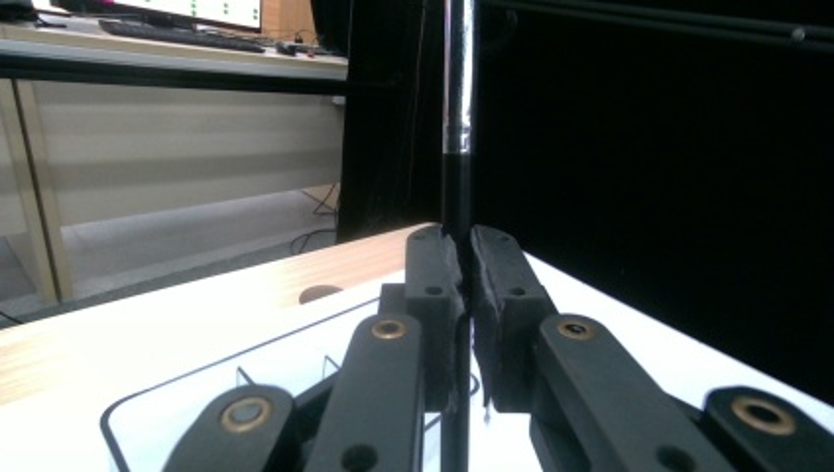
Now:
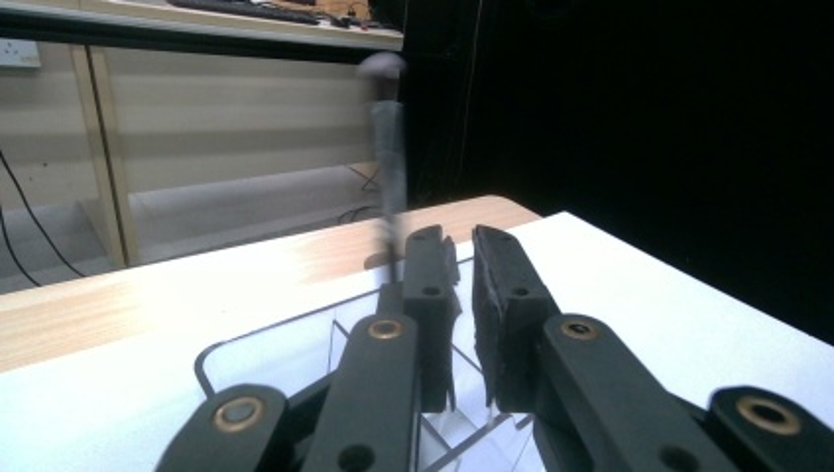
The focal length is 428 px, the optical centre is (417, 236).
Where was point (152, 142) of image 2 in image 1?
[88, 172]
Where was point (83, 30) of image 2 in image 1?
[4, 62]
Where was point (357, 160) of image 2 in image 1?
[307, 184]
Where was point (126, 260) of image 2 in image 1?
[59, 296]
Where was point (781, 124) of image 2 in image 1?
[691, 148]
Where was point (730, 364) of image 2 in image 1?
hidden
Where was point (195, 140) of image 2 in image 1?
[136, 169]
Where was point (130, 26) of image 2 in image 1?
[59, 58]
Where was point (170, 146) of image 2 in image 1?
[107, 176]
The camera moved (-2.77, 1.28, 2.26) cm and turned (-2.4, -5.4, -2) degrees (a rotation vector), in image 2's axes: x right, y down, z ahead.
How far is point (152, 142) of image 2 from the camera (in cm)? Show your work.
Same point in image 1: (88, 172)
Lens distortion: small
With the camera's turn undone = (88, 172) rotated by (2.4, 5.4, 2) degrees = (148, 148)
Disparity in y = 148 − 142 = 6 px, too small to triangulate
Depth ≈ 124.4 cm
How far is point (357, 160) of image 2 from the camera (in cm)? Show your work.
Same point in image 1: (307, 184)
Lens distortion: small
With the camera's turn undone = (307, 184) rotated by (2.4, 5.4, 2) degrees = (351, 164)
Disparity in x = 351 − 357 = -6 px, too small to triangulate
Depth ≈ 175.5 cm
